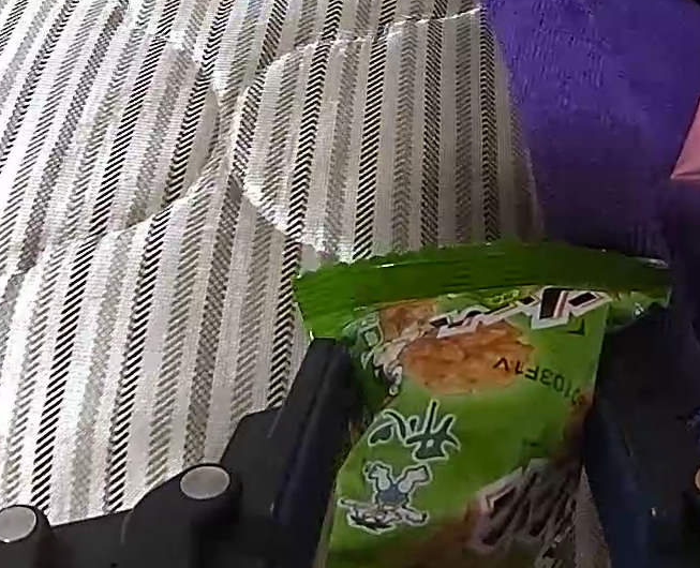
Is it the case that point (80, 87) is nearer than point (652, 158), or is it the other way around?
point (652, 158)

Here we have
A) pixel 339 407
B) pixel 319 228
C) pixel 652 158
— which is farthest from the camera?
pixel 319 228

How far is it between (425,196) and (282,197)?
35 mm

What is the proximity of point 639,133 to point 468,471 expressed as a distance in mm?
79

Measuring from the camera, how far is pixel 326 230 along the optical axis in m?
0.154

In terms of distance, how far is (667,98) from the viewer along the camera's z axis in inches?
6.85

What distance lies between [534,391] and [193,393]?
0.242 ft

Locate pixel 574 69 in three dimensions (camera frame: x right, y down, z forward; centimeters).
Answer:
(4.8, -4.6, 13.1)

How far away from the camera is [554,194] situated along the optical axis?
12.3 cm

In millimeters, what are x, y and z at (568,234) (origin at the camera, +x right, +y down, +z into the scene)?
(42, -9, 122)

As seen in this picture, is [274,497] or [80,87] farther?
[80,87]

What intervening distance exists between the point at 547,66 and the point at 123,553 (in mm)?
122

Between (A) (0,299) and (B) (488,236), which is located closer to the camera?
(A) (0,299)

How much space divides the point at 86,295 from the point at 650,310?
0.381ft

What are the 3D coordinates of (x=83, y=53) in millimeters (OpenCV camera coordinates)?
(-76, -60, 164)

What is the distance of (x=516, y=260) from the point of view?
11.2cm

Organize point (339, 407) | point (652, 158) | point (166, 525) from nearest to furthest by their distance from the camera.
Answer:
point (166, 525), point (339, 407), point (652, 158)

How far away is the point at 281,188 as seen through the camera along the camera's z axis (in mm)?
157

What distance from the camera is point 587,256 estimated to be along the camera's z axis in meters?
0.113

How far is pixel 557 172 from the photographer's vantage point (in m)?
0.123

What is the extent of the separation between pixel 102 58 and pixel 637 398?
0.506ft

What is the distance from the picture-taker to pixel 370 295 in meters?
0.116

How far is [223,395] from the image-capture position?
135mm
